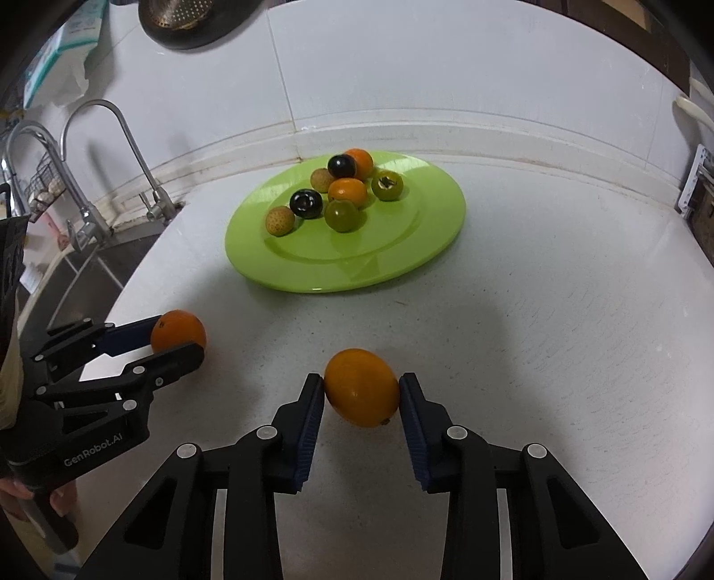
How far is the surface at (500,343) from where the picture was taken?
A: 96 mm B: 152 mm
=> B
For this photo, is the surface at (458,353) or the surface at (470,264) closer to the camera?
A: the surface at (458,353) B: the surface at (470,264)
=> A
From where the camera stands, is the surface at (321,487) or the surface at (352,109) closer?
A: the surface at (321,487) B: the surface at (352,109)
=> A
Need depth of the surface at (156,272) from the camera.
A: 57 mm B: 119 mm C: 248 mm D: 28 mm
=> C
